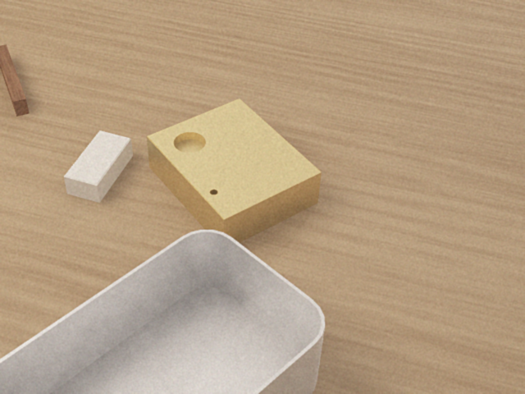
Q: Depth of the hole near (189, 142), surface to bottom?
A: 0.7 cm
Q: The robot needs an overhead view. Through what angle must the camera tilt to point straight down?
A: 46 deg
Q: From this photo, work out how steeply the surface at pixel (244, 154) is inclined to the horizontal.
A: 0 deg
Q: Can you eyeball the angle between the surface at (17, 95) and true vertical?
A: 89 deg
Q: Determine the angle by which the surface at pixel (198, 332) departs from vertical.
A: 90 deg
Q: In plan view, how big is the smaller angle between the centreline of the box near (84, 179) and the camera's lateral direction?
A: 71 deg
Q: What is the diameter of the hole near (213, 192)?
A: 0.5 cm
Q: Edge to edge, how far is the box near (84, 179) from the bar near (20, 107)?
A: 7.4 cm
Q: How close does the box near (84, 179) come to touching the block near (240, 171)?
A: 1.6 cm
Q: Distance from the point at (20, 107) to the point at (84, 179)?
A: 11.1 cm
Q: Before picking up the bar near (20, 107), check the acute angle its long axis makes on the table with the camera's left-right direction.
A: 66 deg
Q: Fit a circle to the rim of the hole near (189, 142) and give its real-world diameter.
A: 2.2 cm
